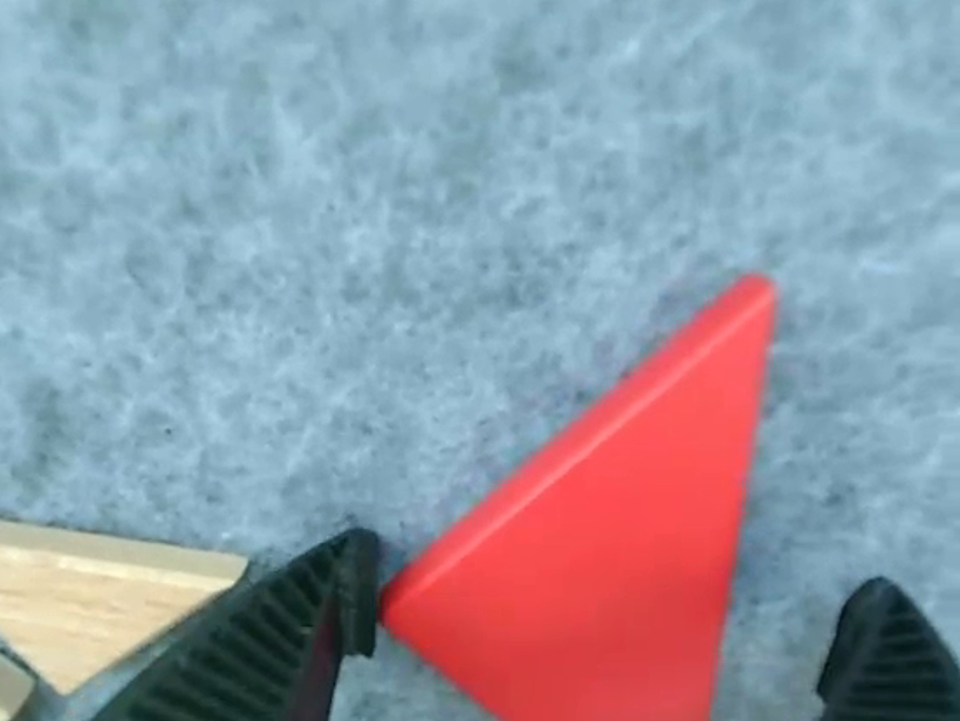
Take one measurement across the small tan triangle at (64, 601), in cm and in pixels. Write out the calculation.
True span ≈ 2.3 cm
Opposite edges: (52, 685), (74, 533)
Span in the image = √((74 − 52)² + (685 − 533)²) = 154 px
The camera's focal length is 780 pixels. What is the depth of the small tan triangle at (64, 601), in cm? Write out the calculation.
Distance from the camera = focal length × true span / span in the image = 780 × 2.3 / 154 = 11.6 cm
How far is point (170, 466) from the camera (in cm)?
11.4
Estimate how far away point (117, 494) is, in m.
0.116
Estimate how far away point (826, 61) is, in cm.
8.9
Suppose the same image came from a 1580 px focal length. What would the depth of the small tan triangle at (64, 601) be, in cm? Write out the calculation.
Distance from the camera = focal length × true span / span in the image = 1580 × 2.3 / 154 = 23.6 cm
